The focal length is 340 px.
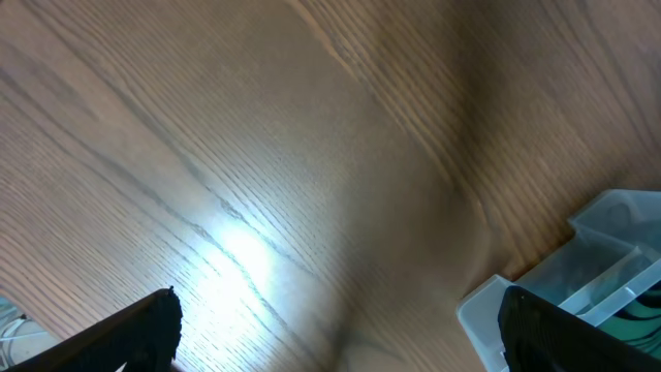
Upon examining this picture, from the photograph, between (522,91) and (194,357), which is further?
(194,357)

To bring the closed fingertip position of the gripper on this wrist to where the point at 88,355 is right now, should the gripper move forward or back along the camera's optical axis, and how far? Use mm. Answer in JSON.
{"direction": "back", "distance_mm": 34}

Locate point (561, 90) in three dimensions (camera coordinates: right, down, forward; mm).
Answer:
(252, -106, 367)

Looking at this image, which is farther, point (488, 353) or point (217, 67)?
point (488, 353)

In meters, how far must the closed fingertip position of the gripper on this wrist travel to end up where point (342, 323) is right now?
0.33

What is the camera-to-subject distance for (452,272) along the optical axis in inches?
15.43

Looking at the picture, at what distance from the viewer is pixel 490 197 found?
381 millimetres

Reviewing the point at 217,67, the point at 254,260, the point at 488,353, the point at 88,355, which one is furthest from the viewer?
the point at 488,353

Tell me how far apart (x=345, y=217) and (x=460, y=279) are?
0.16 meters

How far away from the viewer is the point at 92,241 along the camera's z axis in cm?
37.0

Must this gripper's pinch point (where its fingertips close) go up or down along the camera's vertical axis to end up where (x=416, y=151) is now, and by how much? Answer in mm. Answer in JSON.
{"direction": "up", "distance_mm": 73}

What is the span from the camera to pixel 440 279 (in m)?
0.39

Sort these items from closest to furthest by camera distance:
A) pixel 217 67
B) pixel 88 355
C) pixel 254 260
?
1. pixel 88 355
2. pixel 217 67
3. pixel 254 260

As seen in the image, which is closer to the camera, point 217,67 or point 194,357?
point 217,67

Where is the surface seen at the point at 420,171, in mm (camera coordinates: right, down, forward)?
(98, -17, 373)

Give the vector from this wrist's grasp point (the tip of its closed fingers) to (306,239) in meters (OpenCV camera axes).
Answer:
(-0.029, 0.025, 0.284)

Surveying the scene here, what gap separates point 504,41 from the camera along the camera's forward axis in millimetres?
357

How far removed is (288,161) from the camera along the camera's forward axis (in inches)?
14.41

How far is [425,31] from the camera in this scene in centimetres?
35.2

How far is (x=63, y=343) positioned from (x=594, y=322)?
0.35 metres

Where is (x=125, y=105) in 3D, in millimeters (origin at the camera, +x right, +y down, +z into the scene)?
(-219, -85, 351)

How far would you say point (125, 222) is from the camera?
36.9 cm

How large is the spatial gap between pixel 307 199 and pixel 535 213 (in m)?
0.26

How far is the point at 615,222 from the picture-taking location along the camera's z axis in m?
0.38

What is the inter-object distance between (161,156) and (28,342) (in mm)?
279

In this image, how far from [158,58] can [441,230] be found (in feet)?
1.18

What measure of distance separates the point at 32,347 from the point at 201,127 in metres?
0.33
